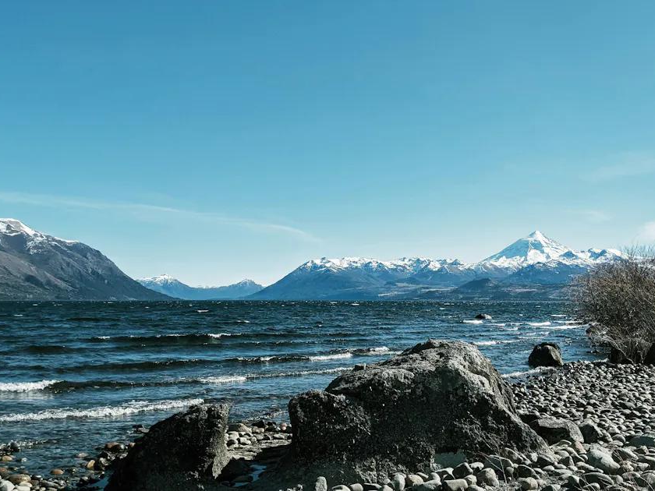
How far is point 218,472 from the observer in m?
8.74

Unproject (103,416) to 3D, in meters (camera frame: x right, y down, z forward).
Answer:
(-6.34, 4.86, 15.71)

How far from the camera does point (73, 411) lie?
1632 cm

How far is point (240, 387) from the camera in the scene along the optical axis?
2120 cm

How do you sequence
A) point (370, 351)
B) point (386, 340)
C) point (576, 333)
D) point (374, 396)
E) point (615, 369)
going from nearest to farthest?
point (374, 396), point (615, 369), point (370, 351), point (386, 340), point (576, 333)

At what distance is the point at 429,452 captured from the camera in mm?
8406

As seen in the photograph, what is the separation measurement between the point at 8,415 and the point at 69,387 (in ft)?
15.7

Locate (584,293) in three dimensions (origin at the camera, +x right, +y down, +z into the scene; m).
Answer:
(19.63, 3.67, 40.91)

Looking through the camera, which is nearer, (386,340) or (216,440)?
(216,440)

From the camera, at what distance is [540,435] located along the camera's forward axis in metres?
9.70

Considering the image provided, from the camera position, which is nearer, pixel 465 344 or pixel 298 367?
pixel 465 344

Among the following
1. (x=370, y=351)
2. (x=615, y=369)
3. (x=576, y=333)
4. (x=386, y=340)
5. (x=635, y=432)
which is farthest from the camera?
(x=576, y=333)

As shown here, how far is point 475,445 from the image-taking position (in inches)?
337

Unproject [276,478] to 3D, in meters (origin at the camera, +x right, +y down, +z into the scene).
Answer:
(-0.77, 3.51, 8.26)

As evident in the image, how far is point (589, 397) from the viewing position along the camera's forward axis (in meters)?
16.7

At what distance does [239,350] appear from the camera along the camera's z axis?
34.8 m

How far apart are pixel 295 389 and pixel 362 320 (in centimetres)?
5684

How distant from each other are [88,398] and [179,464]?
38.8ft

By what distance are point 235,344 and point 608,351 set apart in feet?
82.8

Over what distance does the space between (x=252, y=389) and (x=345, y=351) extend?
1420cm

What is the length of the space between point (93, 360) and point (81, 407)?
13.3 meters

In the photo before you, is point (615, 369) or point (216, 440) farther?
point (615, 369)

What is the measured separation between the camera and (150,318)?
76916 millimetres
